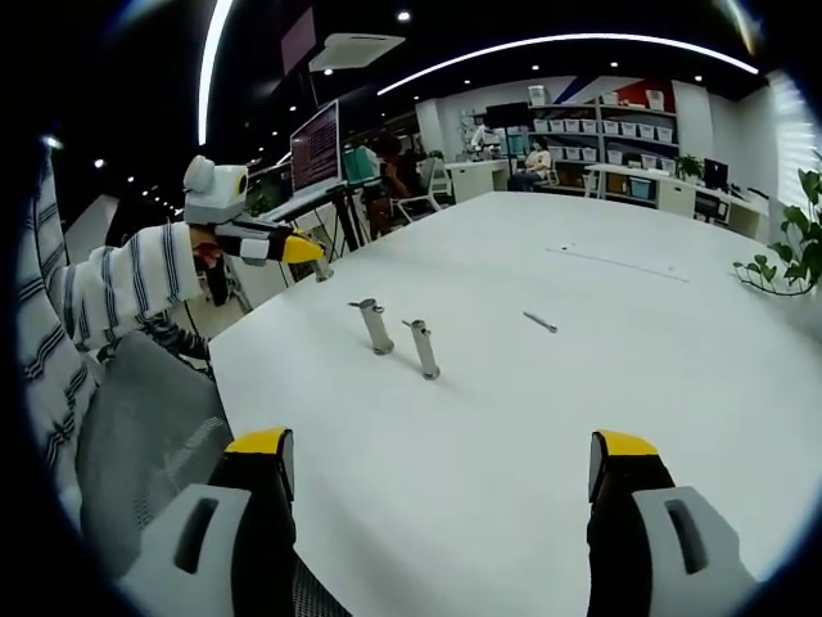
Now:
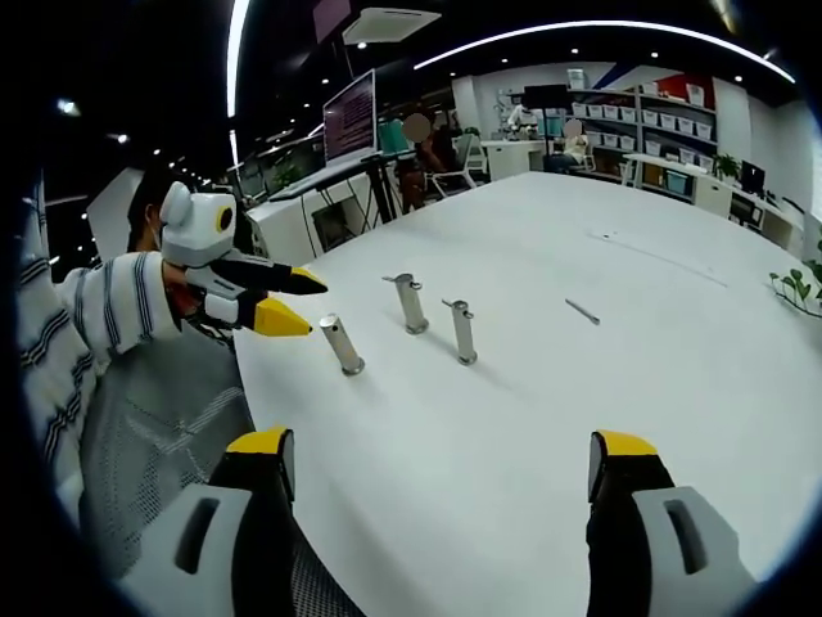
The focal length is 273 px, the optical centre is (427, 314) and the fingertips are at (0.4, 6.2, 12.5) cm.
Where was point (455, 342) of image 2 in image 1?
[418, 359]
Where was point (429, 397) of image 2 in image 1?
[397, 412]
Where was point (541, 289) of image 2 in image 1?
[500, 304]
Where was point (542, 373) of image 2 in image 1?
[503, 382]
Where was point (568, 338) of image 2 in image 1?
[527, 348]
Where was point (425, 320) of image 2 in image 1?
[390, 341]
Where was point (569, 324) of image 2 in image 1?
[529, 334]
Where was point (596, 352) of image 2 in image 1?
[557, 359]
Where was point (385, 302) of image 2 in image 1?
[353, 327]
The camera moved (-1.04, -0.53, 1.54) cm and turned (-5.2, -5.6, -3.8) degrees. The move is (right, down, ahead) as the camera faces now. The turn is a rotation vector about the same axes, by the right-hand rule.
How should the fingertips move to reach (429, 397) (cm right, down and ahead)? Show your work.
Same point in image 1: (397, 412)
Lens distortion: too large to triangulate
Depth: about 22.9 cm
Right of the camera: about 0.1 cm
Down from the camera: about 7.2 cm
From the fingertips = (right, down, depth) - fingertips = (0.1, 7.2, 22.9) - (0.4, 6.2, 12.5) = (-0.3, 1.0, 10.4) cm
Between the fingers? no
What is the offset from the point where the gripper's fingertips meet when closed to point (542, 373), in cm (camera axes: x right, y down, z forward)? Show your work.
Same point in image 1: (503, 382)
Lens distortion: too large to triangulate
Depth: about 22.3 cm
Right of the camera: about 10.2 cm
Down from the camera: about 5.2 cm
From the fingertips = (right, down, depth) - fingertips = (10.2, 5.2, 22.3) - (0.4, 6.2, 12.5) = (9.8, -1.0, 9.8) cm
Between the fingers? no
